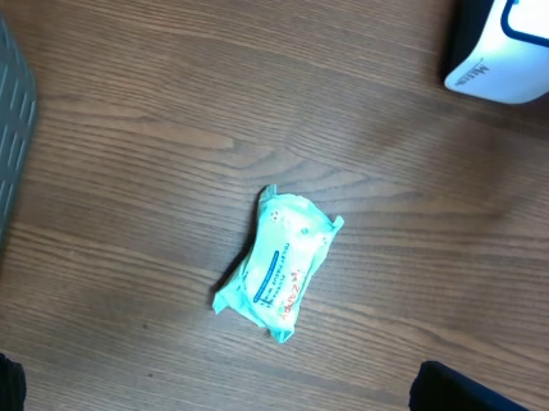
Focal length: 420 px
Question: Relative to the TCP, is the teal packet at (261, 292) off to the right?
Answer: Yes.

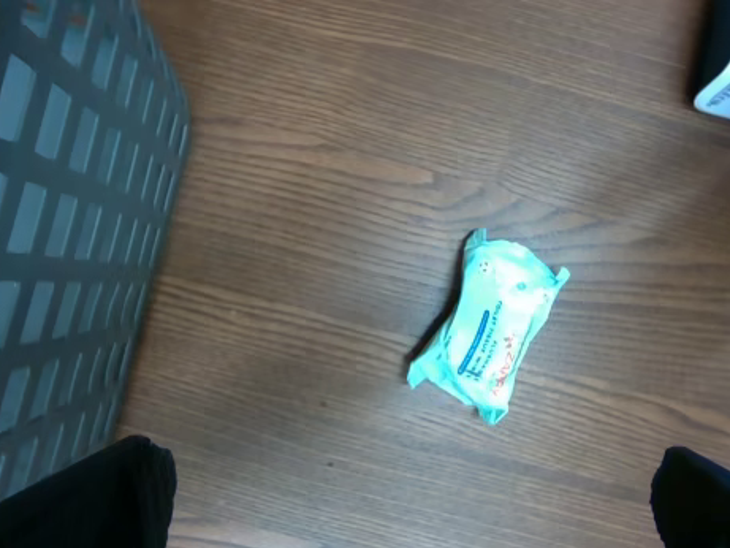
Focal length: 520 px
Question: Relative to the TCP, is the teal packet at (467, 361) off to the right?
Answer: Yes.

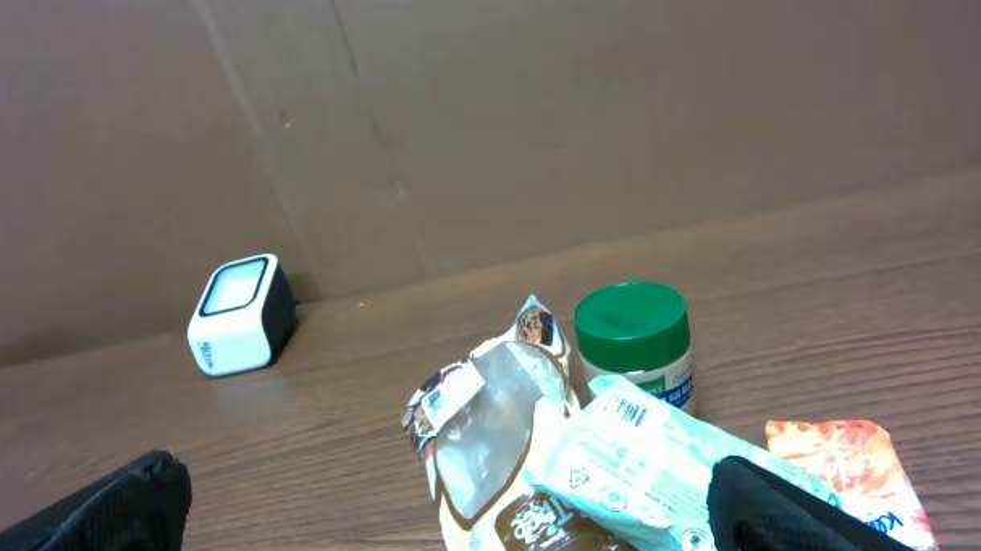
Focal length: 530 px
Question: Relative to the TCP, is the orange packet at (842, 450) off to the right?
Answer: Yes.

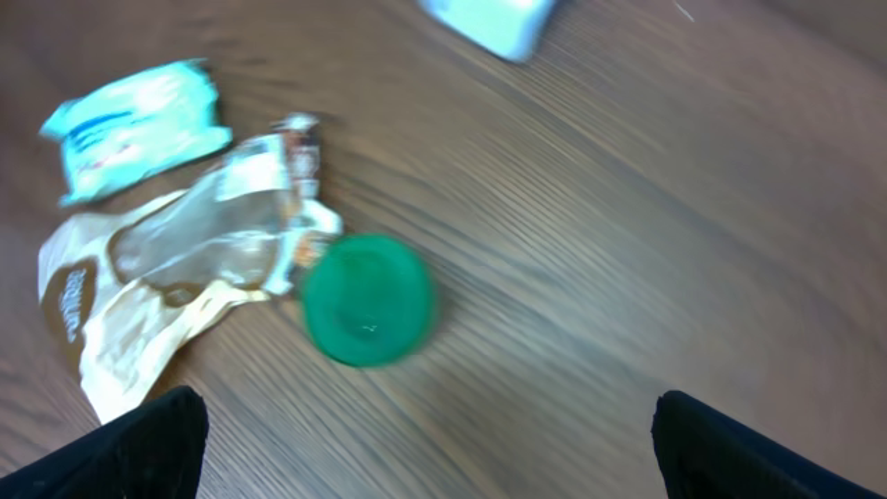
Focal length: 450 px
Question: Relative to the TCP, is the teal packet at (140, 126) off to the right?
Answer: No.

